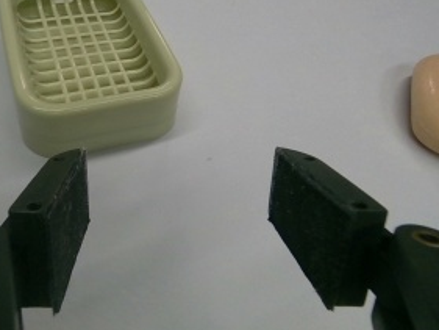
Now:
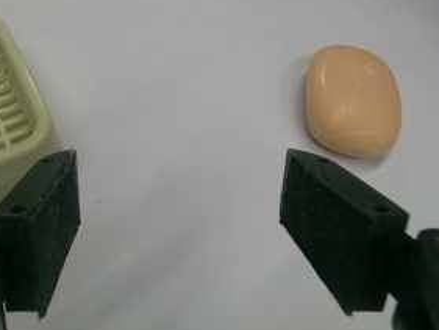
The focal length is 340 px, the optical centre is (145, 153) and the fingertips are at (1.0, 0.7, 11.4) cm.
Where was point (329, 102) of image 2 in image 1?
out of view
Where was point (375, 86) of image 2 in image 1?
out of view
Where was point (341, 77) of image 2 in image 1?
out of view
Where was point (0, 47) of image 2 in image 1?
[125, 4]
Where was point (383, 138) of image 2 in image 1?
out of view
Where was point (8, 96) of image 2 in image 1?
[131, 49]
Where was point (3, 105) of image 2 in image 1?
[125, 57]
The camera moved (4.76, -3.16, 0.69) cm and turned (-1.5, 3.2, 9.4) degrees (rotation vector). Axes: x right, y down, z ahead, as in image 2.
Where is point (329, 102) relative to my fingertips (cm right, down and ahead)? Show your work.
In image 1: out of view, so can't triangulate
Depth by eye ~ 20.3 cm
Right of the camera = (x - centre x) * depth / focal length = (329 - 145) * 20.3 / 340 = 11.0 cm
Down from the camera = (y - centre y) * depth / focal length = (102 - 153) * 20.3 / 340 = -3.0 cm
Offset = (right, down, depth) - fingertips = (11.0, -3.0, 20.3) - (1.0, 0.7, 11.4) = (10.0, -3.7, 8.9) cm
Would the fingertips close on that exact spot? no
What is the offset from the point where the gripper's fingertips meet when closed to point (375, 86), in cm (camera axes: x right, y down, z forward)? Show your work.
In image 1: out of view, so can't triangulate
Depth by eye ~ 20.8 cm
Right of the camera = (x - centre x) * depth / focal length = (375 - 145) * 20.8 / 340 = 14.1 cm
Down from the camera = (y - centre y) * depth / focal length = (86 - 153) * 20.8 / 340 = -4.1 cm
Offset = (right, down, depth) - fingertips = (14.1, -4.1, 20.8) - (1.0, 0.7, 11.4) = (13.1, -4.8, 9.4) cm
Would the fingertips close on that exact spot? no
